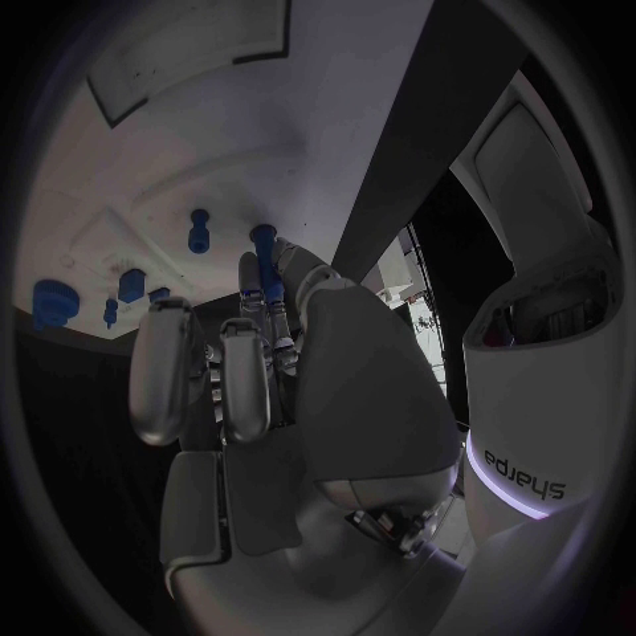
Prompt: Camera distance of point (425,174)? Reply in plain English.
Response: 13.0cm or so.

Prompt: Compute the depth of point (349,268) in camera coordinates. Reply in plain English.
Response: 28.7cm from the camera.

Prompt: Quick sanity check: point (424,159) more than 6.9cm out from the camera? Yes or no?
Response: Yes

Prompt: I want to know how far point (190,225) is from the camera. Reply in plain English.
Response: It's 9.9cm away.

Prompt: What distance is point (247,196) from the camera at? Reply in plain English.
Response: It's roughly 9.9cm from the lens.

Prompt: Which is further off, point (264,221) or point (166,211)? Reply in plain English.
Response: Point (264,221) is further away.

Prompt: Length of the straight line joining point (190,225) and point (349,268)? Reply in plain English.
Response: Approximately 23.6cm.

Prompt: I'm wondering how far point (424,159) is from point (247,196). Reply in plain English.
Response: ~14.6cm

